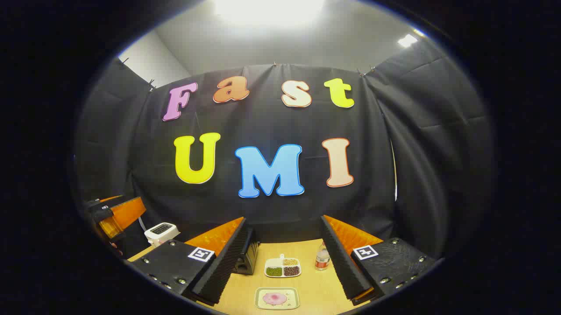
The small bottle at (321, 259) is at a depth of 0.388 metres.
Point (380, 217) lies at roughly 0.626 metres from the camera.
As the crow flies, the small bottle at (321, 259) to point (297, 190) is 0.399 metres.
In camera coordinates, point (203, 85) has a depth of 0.723 metres.
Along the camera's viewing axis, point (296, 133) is 0.706 metres out.
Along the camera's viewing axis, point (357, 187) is 0.685 metres out.
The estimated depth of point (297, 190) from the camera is 0.685 metres.
